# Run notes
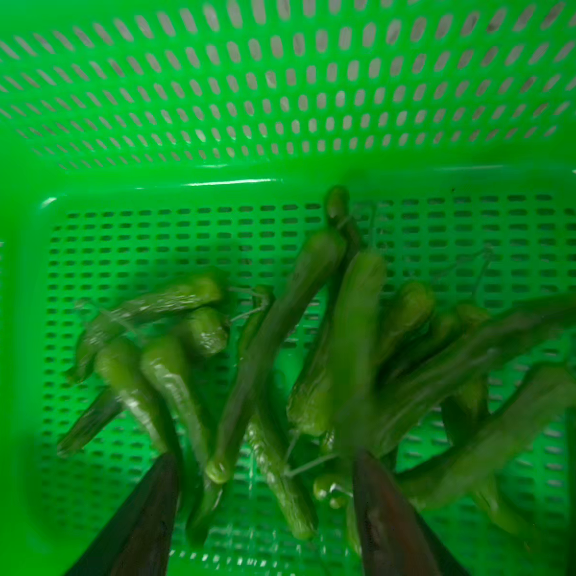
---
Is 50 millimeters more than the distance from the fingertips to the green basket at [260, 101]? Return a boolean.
false
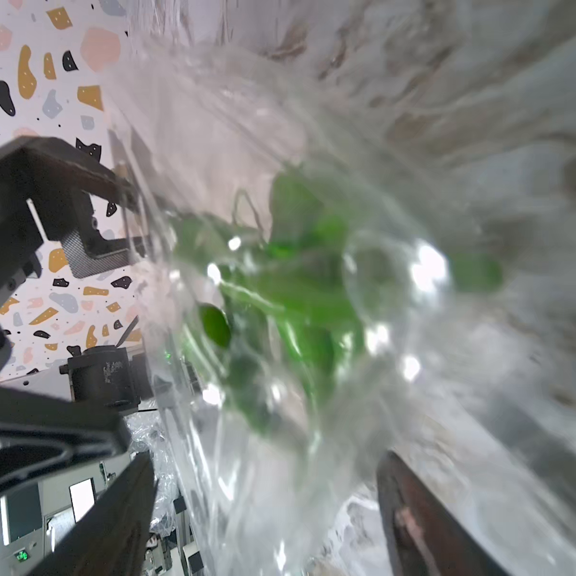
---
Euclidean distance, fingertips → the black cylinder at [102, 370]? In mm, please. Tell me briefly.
Approximately 410 millimeters.
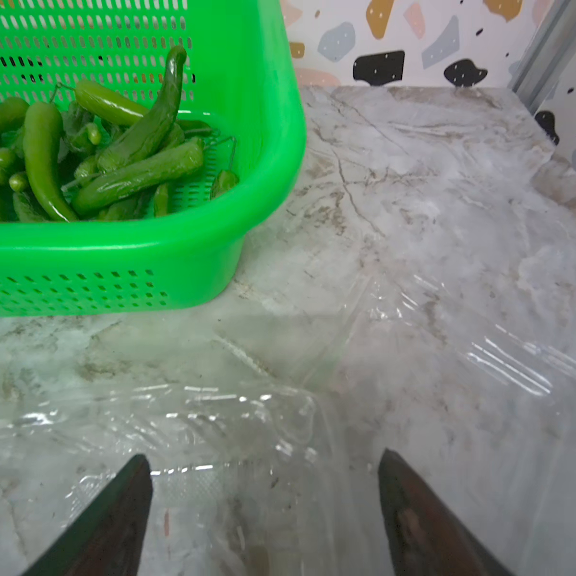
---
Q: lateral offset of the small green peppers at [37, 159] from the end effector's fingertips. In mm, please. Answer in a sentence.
It's 149 millimeters to the left.
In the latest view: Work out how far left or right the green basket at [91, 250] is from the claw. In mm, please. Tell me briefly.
Looks like 57 millimeters to the left.
